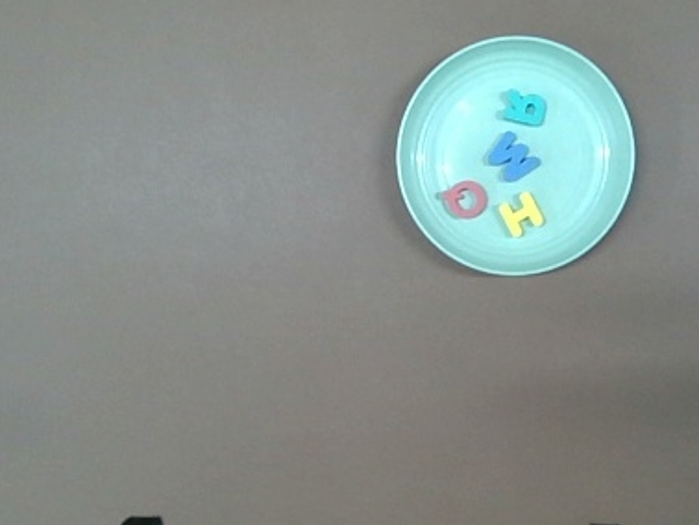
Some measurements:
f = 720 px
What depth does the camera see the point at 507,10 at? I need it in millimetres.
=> 613mm
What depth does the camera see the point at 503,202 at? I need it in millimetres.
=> 616mm
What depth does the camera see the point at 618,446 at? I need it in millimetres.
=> 620mm
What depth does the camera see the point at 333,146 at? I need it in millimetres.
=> 640mm
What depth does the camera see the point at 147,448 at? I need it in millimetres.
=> 678mm
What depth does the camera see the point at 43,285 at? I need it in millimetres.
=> 682mm
